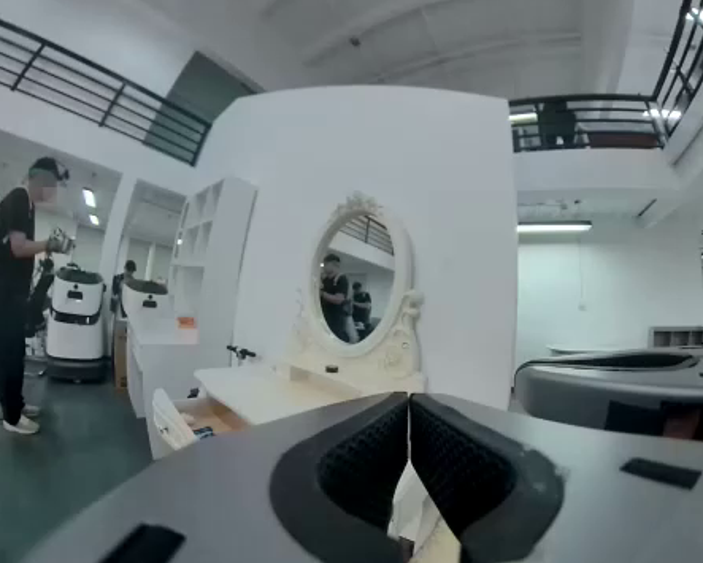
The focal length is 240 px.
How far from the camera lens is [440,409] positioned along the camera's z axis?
86mm

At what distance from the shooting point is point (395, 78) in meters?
3.854

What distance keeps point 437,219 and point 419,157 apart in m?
0.317

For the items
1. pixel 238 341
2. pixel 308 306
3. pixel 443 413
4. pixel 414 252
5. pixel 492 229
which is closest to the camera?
pixel 443 413

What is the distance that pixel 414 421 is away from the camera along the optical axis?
0.321 ft

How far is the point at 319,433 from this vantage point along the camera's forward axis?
0.068 m

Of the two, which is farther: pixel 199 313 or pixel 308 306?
pixel 199 313

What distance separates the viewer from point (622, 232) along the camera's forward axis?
1.804 meters

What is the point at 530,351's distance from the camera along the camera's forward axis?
2450mm

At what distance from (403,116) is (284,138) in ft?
3.407

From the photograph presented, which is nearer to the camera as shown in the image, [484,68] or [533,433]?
[533,433]

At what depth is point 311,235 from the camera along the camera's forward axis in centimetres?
126.4

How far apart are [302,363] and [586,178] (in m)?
3.010

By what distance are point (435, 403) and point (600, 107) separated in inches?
151.97

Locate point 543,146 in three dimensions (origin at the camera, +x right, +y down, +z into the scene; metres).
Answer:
(2.160, -1.613, 1.985)

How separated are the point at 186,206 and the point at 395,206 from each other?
7.037 feet

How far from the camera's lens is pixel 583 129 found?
1682mm

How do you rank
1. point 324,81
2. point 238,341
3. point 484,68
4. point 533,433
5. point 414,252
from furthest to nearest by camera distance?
point 324,81 > point 484,68 > point 238,341 > point 414,252 > point 533,433

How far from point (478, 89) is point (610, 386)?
16.478 feet

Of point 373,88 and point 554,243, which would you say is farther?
point 554,243

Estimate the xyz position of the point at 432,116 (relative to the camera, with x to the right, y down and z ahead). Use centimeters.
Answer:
(34.0, -76.7, 92.4)

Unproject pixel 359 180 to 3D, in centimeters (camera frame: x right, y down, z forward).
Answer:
(2.6, -49.3, 111.9)

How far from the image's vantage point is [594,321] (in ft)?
6.500
